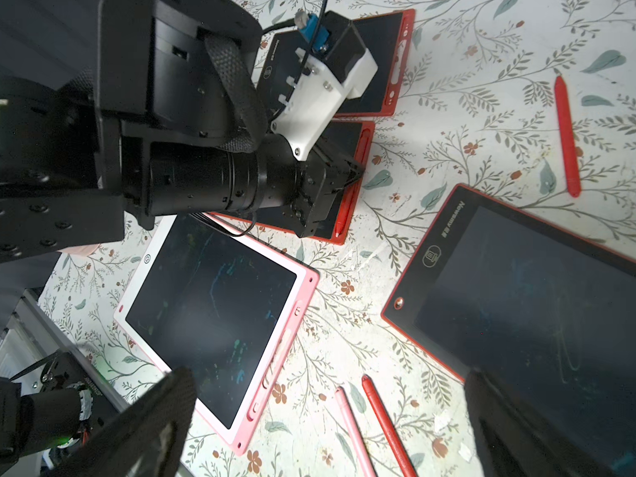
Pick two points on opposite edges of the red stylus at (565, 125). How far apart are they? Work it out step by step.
Actual span ≈ 11.5 cm
Edges: (559, 75), (575, 197)
Span in the image = √((575 − 559)² + (197 − 75)²) = 123 px
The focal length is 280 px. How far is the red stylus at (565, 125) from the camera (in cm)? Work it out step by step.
Depth = focal length × actual span / span in the image = 280 × 11.5 / 123 = 26.2 cm
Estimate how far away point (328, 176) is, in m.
0.212
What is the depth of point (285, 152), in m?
0.215
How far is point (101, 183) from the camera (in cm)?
14.1
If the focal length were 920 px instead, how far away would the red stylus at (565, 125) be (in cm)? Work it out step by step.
Depth = focal length × actual span / span in the image = 920 × 11.5 / 123 = 86.0 cm
